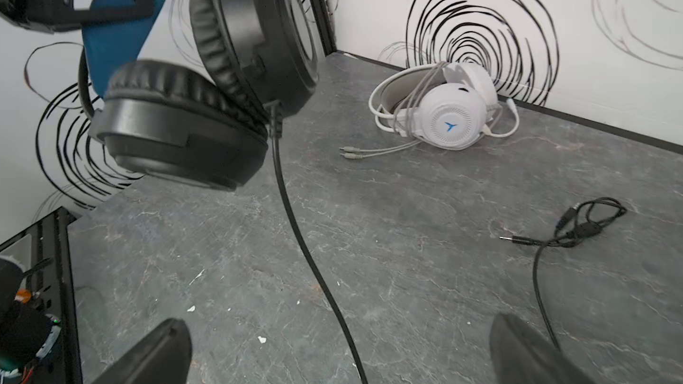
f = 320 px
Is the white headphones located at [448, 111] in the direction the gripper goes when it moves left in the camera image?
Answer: No.
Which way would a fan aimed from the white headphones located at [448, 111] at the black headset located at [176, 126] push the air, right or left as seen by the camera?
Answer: Left.
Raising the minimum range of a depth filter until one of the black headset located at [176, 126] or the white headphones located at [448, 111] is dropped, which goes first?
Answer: The black headset.
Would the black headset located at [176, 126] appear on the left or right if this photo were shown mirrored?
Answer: Right.
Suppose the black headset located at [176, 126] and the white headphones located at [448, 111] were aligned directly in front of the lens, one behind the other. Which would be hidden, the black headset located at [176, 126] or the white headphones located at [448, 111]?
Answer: The white headphones.
